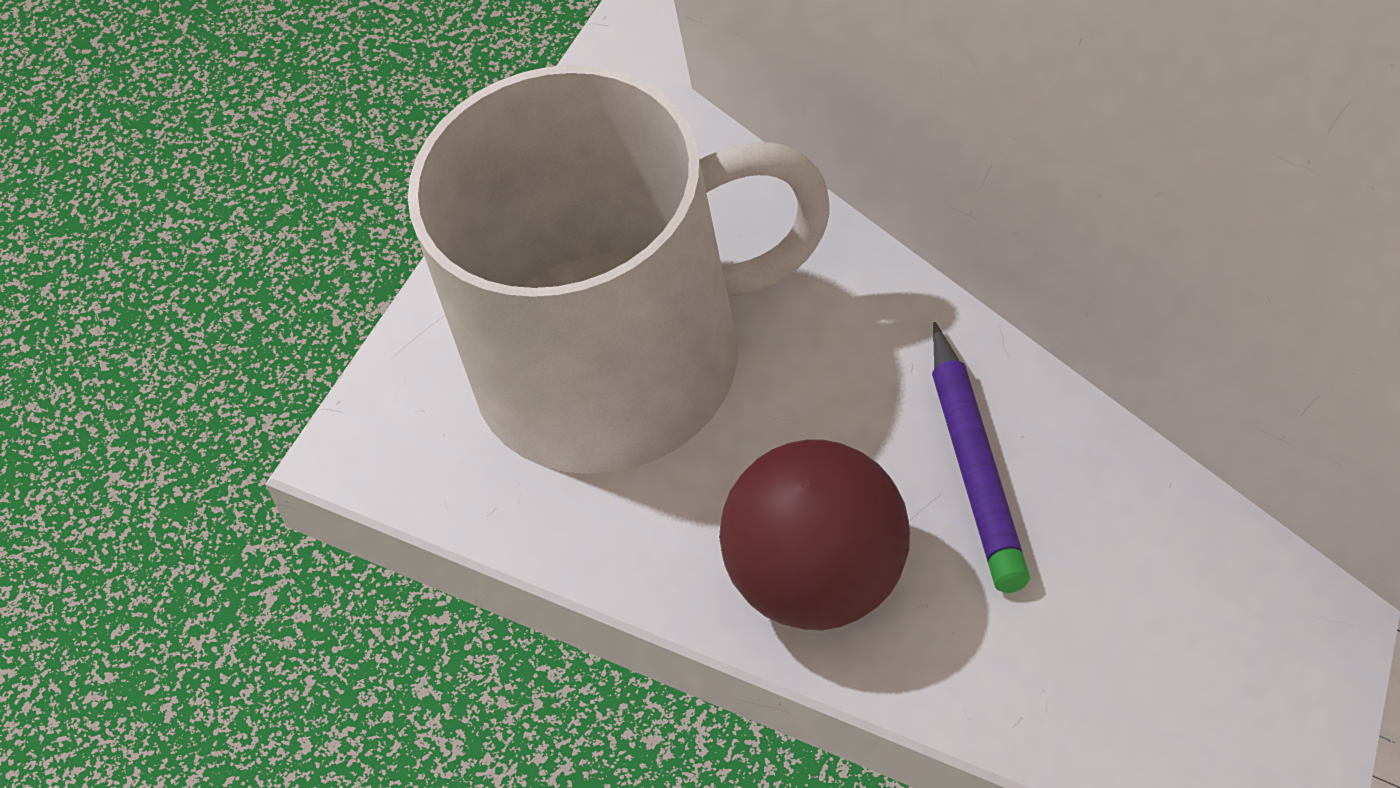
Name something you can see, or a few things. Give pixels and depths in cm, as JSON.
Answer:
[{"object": "pen", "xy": [978, 468], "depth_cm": 79.5}]

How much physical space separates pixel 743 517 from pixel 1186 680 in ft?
0.45

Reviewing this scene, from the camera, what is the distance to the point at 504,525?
81.9 centimetres

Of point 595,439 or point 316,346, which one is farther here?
point 316,346

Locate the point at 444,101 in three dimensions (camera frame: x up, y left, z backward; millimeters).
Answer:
(205, 179, -1851)

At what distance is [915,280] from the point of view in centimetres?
85.1

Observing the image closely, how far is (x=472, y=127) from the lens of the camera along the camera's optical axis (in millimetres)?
800

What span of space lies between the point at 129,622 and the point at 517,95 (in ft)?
3.02

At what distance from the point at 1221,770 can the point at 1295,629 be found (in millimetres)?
50

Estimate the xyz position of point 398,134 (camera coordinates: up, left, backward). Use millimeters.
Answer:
(181, 210, -1839)

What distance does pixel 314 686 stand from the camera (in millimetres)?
1596

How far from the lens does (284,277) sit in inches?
70.07

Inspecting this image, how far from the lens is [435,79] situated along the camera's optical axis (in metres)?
1.86

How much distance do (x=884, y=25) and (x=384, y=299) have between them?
102.3 centimetres

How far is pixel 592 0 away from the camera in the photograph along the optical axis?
1886 millimetres

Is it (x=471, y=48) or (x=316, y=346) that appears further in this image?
(x=471, y=48)

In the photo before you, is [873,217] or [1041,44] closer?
[1041,44]

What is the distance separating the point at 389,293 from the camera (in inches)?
69.29
